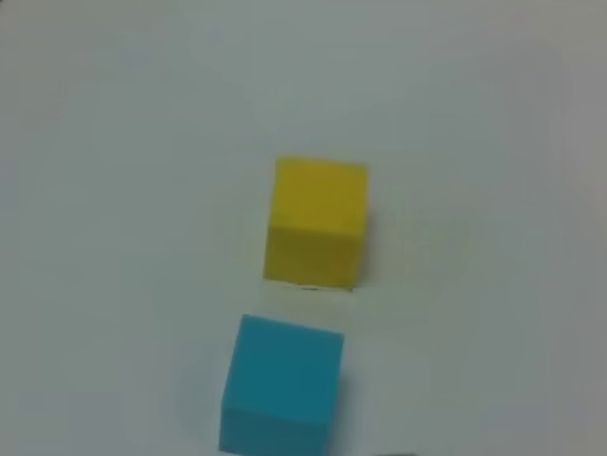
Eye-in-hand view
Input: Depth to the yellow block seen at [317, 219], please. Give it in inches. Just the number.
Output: 16.4
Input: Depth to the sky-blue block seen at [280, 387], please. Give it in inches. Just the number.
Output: 14.4
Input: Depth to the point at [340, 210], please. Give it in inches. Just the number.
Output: 16.6
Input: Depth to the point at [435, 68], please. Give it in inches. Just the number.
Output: 21.4
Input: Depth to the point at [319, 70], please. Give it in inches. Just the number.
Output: 21.0
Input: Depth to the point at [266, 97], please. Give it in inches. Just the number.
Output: 20.2
